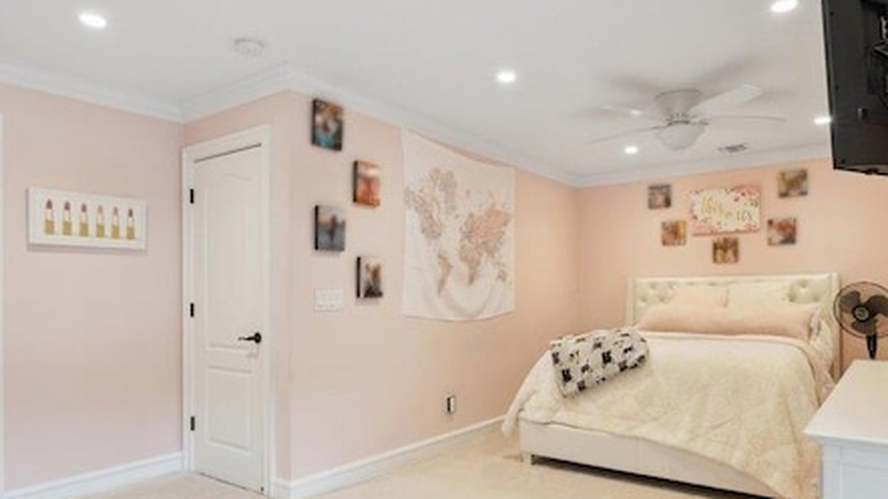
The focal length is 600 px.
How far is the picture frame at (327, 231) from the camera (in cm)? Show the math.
Edge pixels: (330, 205), (330, 253)
Real size ≈ 27.5 cm
Size in pixels = 253 − 205 = 48 px
Distance from the camera = focal length × real size ÷ size in pixels = 600 × 27.5 ÷ 48 = 343.8 cm
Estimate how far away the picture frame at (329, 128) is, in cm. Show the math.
Edge pixels: (328, 100), (326, 150)
Real size ≈ 28.2 cm
Size in pixels = √((328 − 326)² + (150 − 100)²) = 50 px
Distance from the camera = focal length × real size ÷ size in pixels = 600 × 28.2 ÷ 50 = 338.4 cm
